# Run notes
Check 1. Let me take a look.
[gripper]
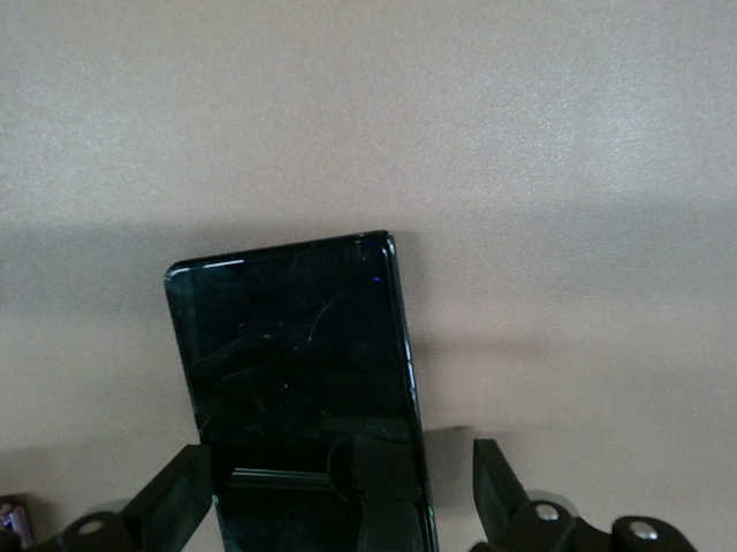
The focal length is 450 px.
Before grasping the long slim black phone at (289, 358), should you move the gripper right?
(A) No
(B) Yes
A
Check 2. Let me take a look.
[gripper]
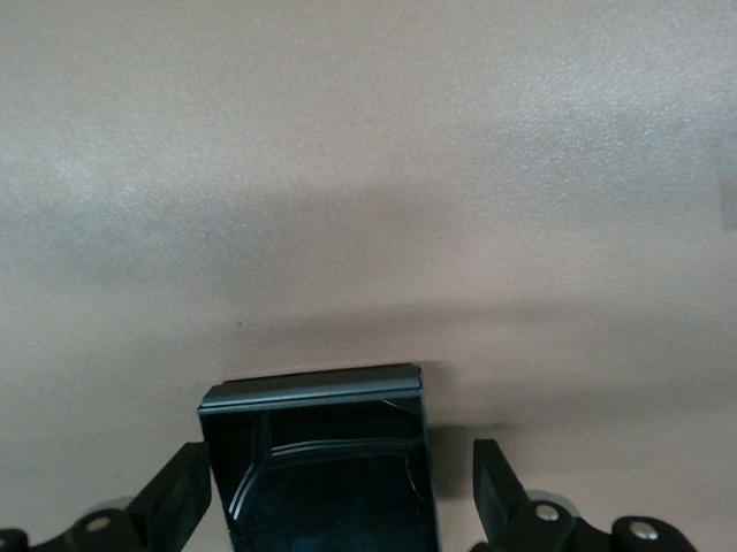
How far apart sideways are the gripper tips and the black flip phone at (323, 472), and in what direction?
0.005 metres left
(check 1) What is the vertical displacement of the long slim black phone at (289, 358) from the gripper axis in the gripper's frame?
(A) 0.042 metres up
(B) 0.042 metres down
A
